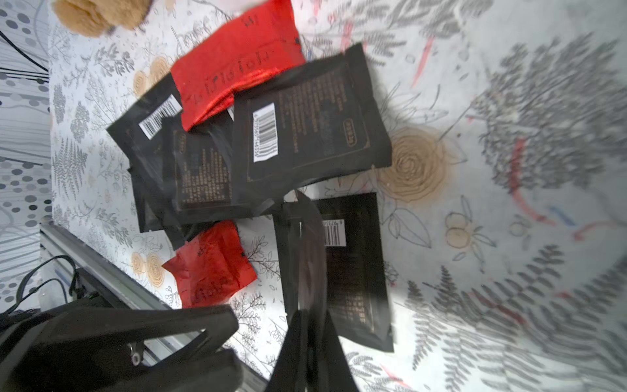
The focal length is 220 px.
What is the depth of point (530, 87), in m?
0.099
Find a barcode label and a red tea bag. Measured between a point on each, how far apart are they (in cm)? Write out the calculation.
Barcode label: at (168, 108), depth ≈ 17.7 cm
Red tea bag: at (210, 267), depth ≈ 17.7 cm
Gap in the image plane ≈ 12.4 cm
Depth gap = 17.7 - 17.7 = 0.0 cm
Total distance = √(gap in the image plane² + depth gap²) = √(12.4² + 0.0²) = 12.4 cm
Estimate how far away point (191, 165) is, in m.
0.165
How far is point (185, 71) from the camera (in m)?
0.166
